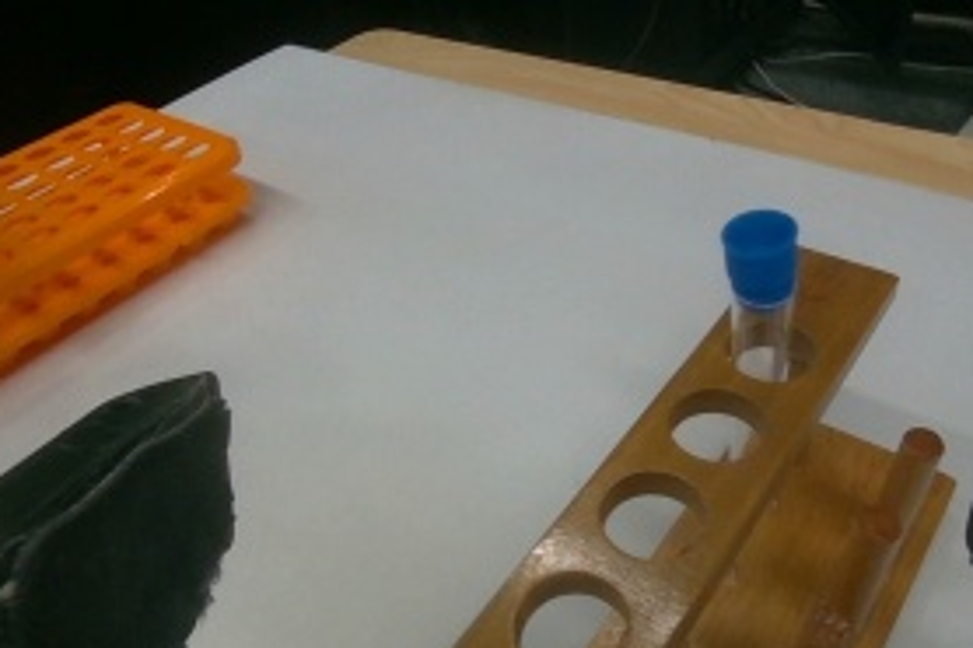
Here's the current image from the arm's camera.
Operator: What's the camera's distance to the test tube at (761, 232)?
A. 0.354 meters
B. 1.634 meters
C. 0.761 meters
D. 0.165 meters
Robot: D.
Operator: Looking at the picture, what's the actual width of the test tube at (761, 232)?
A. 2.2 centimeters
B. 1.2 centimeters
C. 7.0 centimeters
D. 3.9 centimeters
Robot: B.
